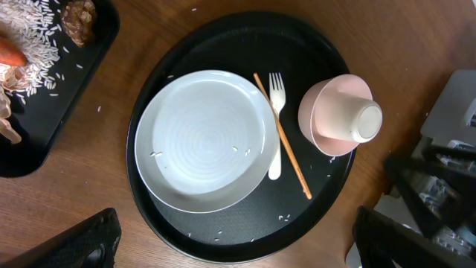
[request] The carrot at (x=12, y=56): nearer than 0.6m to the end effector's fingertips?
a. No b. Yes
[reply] b
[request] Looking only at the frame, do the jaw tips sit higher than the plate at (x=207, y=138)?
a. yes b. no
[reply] b
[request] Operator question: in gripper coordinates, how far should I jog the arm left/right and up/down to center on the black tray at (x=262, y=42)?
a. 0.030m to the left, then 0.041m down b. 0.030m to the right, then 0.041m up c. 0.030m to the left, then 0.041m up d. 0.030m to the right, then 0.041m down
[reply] b
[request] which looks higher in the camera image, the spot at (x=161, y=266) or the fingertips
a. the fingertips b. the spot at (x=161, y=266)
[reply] a
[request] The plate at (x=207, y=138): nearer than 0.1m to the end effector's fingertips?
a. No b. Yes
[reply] a
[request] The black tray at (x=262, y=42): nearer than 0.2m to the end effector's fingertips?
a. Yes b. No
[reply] b
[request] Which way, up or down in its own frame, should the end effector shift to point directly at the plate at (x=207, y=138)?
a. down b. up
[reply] a
